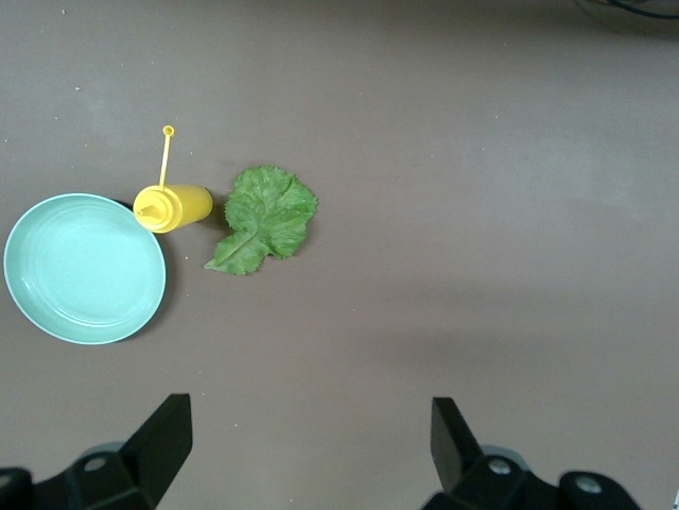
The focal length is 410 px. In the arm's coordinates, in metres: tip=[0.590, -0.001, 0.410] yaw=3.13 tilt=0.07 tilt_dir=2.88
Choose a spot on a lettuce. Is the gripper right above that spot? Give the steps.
Lettuce: at (266, 218)
Going straight down, the gripper lands at: (310, 261)
Offset right in the image ≈ -0.056 m
Offset up in the image ≈ 0.060 m
Image right, in the arm's axes = (cos(yaw), sin(yaw)) = (cos(3.13), sin(3.13)) = (-1.000, 0.012)
Image up, in the arm's axes = (-sin(yaw), cos(yaw)) = (-0.012, -1.000)
Move = offset right · image right + offset up · image up = -0.056 · (-1.000, 0.012) + 0.060 · (-0.012, -1.000) = (0.055, -0.061) m
New position = tip + move = (0.590, -0.001) + (0.055, -0.061) = (0.645, -0.062) m
Distance to move = √(0.055² + (-0.061)²) = 0.082 m
Lined up (within 0.02 m)? 0.082 ≥ 0.02, so no
